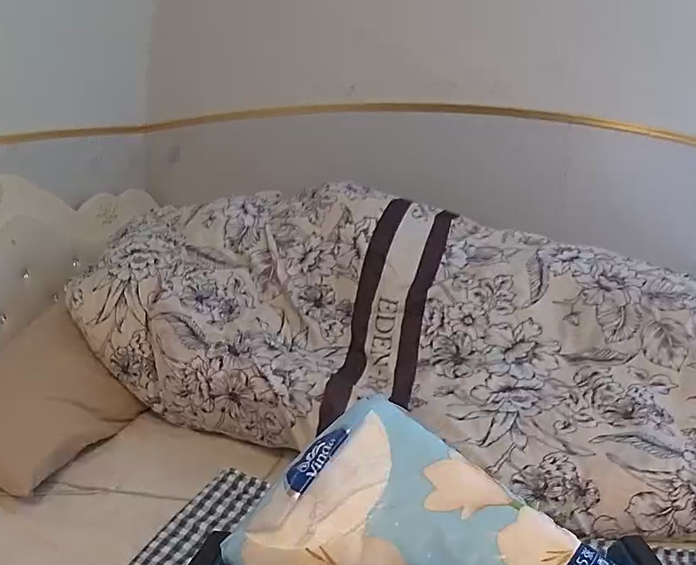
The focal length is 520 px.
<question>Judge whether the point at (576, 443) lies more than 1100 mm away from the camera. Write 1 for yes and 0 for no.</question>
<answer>0</answer>
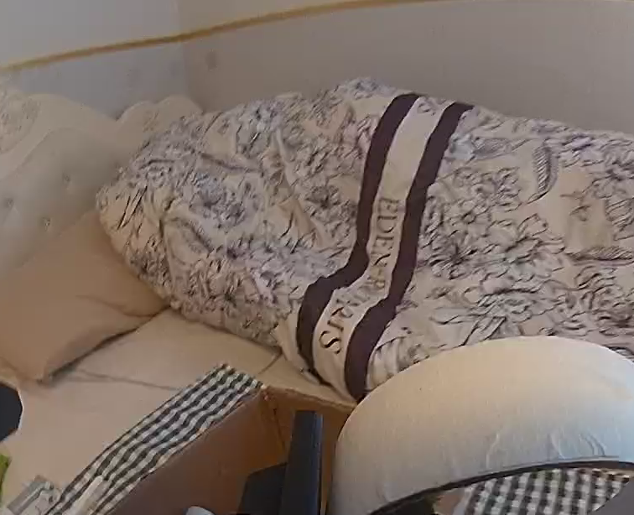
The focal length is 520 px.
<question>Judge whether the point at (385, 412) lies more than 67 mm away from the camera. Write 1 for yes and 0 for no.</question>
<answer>1</answer>
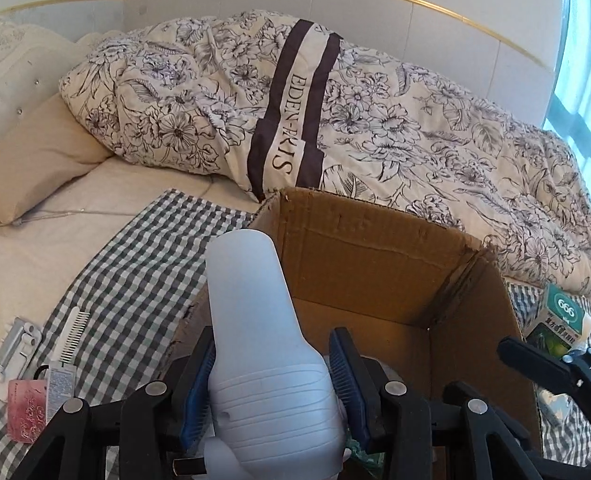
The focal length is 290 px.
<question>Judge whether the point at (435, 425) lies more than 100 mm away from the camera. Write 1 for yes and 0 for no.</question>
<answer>0</answer>
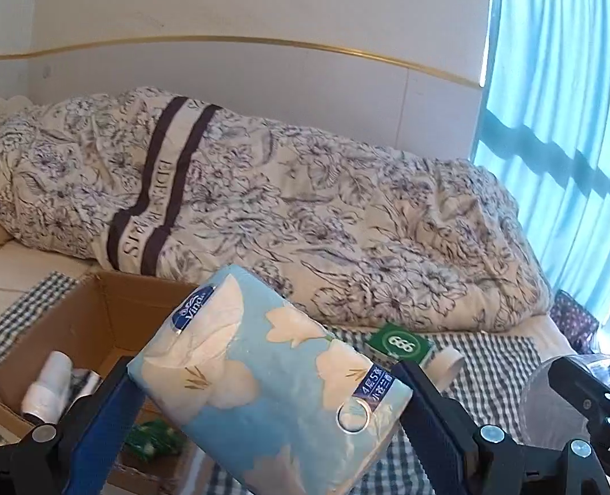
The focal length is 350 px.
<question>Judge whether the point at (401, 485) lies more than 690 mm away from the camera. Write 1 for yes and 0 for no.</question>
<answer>0</answer>
